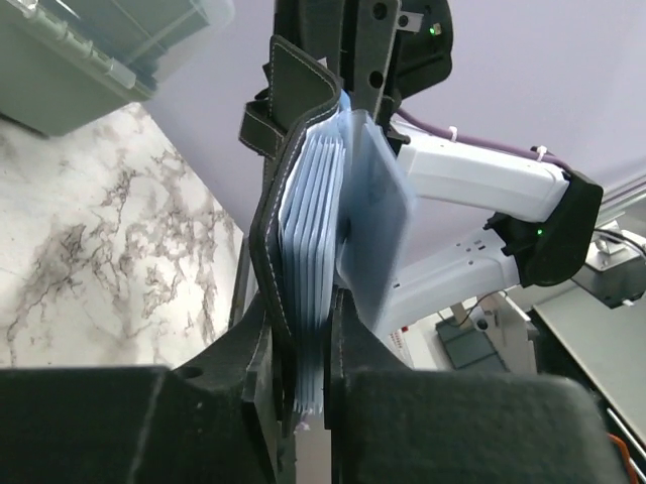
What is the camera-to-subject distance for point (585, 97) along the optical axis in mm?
662

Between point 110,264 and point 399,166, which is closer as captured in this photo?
point 399,166

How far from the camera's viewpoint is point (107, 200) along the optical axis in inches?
15.99

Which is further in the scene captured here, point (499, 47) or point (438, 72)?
point (499, 47)

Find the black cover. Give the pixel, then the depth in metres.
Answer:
[285, 151], 0.115 metres

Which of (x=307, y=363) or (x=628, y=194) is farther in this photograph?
(x=628, y=194)

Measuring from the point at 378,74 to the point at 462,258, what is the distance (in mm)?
294

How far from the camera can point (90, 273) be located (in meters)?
0.338

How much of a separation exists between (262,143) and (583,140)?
0.695 m

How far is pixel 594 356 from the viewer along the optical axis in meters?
2.594

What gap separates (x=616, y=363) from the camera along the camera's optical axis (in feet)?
8.235

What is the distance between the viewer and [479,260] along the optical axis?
1.424 feet

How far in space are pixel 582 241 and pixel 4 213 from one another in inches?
20.72

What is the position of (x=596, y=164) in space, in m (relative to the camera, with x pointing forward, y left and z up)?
(0.736, -0.507, 0.154)

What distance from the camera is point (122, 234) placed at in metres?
0.403

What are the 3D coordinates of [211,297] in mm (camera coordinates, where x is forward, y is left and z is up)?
(505, 147, -65)

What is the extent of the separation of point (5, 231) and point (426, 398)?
34.9 cm

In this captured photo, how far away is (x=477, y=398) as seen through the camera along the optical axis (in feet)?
0.107
